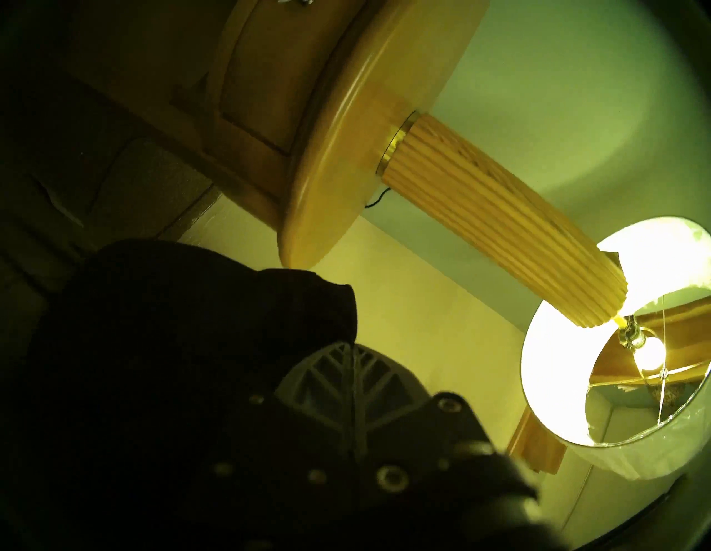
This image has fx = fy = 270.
Q1. Depth estimate for the spot at pixel <328, 220>, please. No need to be exact.
A1. 302 millimetres

Q2. Depth estimate for the spot at pixel <432, 329>, please. No need to be exact.
A2. 1225 millimetres

Q3. Depth estimate for the spot at pixel <594, 109>, please. No need to be exact.
A3. 434 millimetres

Q4. Depth estimate for the spot at pixel <498, 342>, please. No need to be exact.
A4. 1282 millimetres

Q5. Depth estimate for the spot at pixel <517, 69>, please. No need to be exact.
A5. 473 millimetres

Q6. Depth estimate for the spot at pixel <517, 53>, please. No need to be exact.
A6. 447 millimetres

Q7. How far away does the spot at pixel <321, 232> sit from the point where this was shot? No need to be exact.
A7. 311 millimetres

Q8. What is the Euclidean distance between the spot at pixel <321, 232> and the spot at pixel <517, 53>? No need to be exact.
A8. 557 millimetres

